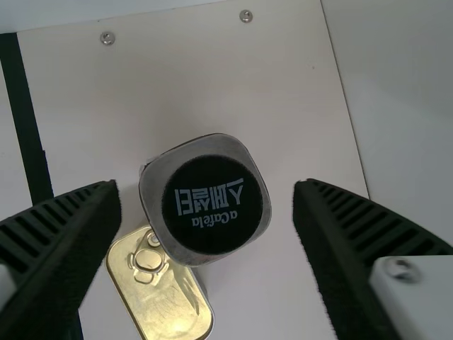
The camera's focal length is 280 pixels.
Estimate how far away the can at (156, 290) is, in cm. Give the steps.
Physical span ≈ 5.7 cm
Edge pixels: (126, 307), (193, 272)
Span in the image = sqrt((193 - 126)^2 + (307 - 272)^2) = 76 px
Depth = focal length * physical span / span in the image = 280 * 5.7 / 76 = 21.0 cm
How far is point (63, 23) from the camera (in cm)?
26.2
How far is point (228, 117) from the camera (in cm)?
27.7
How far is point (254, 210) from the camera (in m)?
0.109
